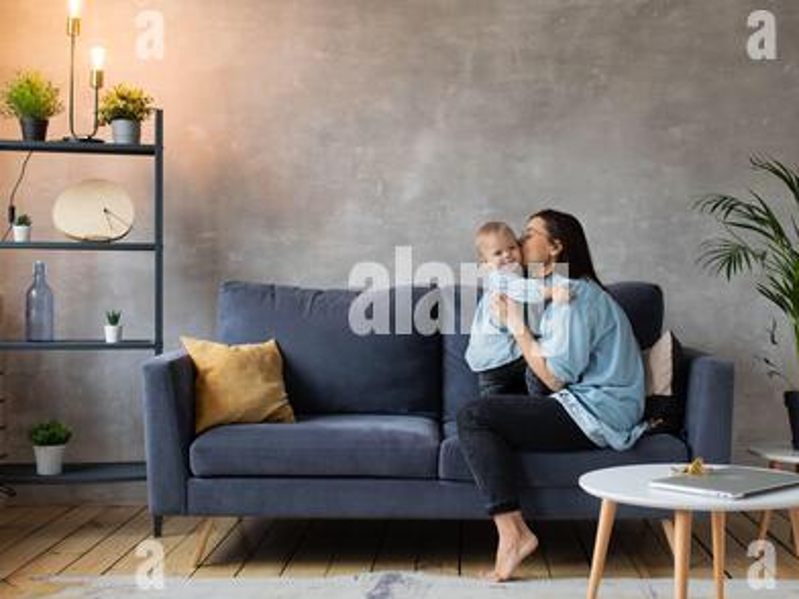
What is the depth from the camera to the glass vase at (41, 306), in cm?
448.0
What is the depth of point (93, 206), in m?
4.48
